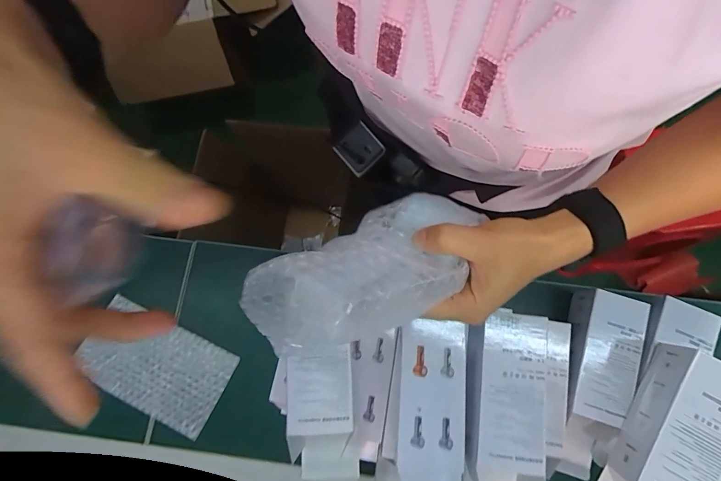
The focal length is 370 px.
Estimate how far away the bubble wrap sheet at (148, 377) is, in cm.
52.4
